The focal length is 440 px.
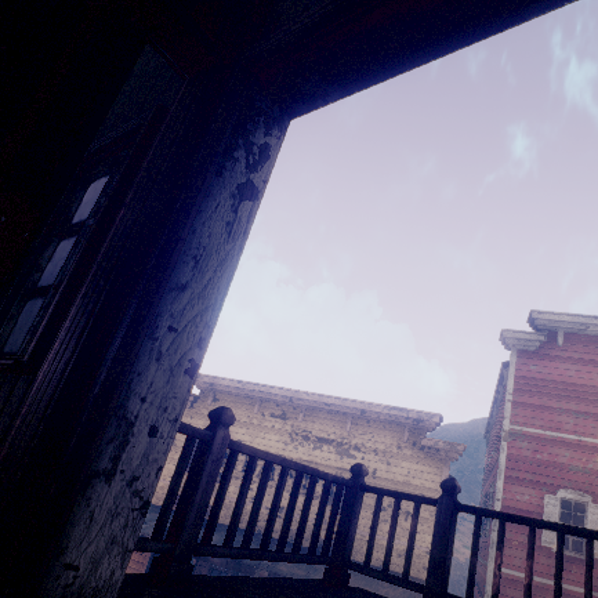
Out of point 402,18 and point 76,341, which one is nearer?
point 76,341

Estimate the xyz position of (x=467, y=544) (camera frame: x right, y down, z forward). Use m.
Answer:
(14.26, 20.86, 34.27)

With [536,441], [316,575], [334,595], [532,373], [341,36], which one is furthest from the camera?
[532,373]

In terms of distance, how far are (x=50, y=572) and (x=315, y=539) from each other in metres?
2.92

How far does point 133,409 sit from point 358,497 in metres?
3.30

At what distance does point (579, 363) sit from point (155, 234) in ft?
47.9

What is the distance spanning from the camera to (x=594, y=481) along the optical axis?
11147 millimetres

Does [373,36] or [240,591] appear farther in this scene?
[240,591]

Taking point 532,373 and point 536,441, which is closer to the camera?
point 536,441

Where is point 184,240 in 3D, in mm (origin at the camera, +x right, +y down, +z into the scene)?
(-415, -206, 1722)

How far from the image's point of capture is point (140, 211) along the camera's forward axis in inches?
70.5

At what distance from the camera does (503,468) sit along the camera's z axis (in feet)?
39.6

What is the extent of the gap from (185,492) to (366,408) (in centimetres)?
1164

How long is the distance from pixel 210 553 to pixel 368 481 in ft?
36.9

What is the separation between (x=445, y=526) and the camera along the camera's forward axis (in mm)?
3479

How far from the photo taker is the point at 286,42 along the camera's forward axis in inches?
75.6

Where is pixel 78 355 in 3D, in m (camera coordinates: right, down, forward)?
(-0.72, 0.19, 1.53)

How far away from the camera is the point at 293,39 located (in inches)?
74.6

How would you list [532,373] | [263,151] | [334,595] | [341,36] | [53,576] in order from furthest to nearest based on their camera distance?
[532,373] > [334,595] > [263,151] > [341,36] > [53,576]

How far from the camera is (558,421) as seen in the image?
12210 millimetres

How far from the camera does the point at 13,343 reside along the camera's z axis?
9.01 feet

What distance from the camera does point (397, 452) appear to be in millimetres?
13225

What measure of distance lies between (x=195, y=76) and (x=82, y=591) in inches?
81.3
